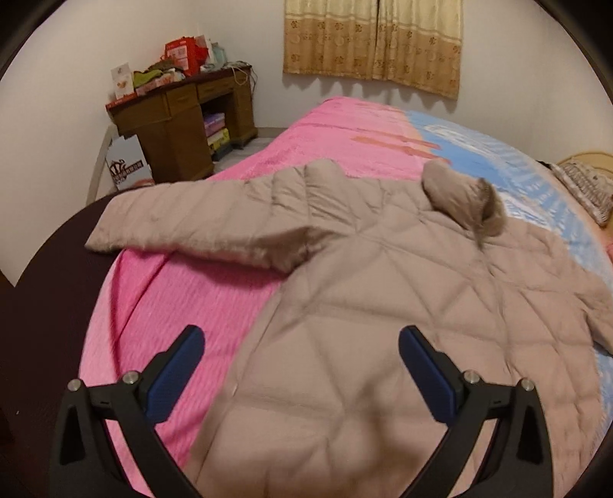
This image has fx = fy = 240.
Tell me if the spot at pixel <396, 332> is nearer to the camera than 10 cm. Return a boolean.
false

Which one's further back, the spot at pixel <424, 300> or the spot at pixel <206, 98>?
the spot at pixel <206, 98>

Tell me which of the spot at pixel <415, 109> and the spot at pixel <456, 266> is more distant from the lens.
the spot at pixel <415, 109>

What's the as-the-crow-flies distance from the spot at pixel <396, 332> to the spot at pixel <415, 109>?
200.2 cm

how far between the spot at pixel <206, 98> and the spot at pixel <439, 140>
139.3 cm

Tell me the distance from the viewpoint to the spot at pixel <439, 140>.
59.3 cm

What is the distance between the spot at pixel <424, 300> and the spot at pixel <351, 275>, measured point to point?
7.0 cm

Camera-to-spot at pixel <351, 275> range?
19.0 cm

